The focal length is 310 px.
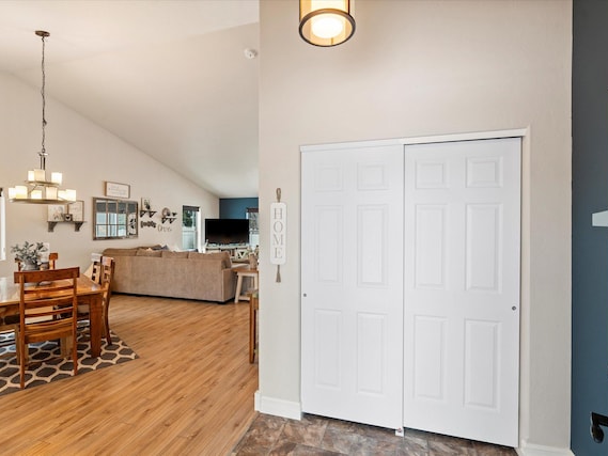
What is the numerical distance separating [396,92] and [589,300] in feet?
5.32

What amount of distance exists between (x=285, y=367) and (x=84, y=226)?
5.83 meters

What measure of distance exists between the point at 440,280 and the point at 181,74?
4667mm

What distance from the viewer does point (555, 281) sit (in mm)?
1850

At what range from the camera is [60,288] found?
2922 millimetres

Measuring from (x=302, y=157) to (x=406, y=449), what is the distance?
80.3 inches

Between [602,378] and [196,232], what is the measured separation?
31.1 feet

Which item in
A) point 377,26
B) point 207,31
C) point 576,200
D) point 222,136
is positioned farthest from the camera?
point 222,136

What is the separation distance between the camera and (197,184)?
943 cm

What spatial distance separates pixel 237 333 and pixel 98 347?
4.90ft

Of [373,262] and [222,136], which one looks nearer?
[373,262]

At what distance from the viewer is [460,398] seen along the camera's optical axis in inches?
79.6

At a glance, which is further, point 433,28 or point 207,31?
point 207,31

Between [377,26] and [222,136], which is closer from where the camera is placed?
[377,26]

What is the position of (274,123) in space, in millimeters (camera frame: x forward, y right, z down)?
(2338, -222, -780)

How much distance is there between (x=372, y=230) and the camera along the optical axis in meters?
2.15

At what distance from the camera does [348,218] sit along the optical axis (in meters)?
2.19

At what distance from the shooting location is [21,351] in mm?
2673

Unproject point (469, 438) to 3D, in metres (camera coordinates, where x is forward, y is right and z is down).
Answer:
(2.01, 1.07, 1.35)

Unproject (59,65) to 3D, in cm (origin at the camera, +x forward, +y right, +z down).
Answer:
(474, -367, -244)

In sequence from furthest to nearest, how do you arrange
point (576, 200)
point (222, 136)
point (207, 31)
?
1. point (222, 136)
2. point (207, 31)
3. point (576, 200)

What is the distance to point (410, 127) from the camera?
2051 millimetres

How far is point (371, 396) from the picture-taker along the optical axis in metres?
2.17
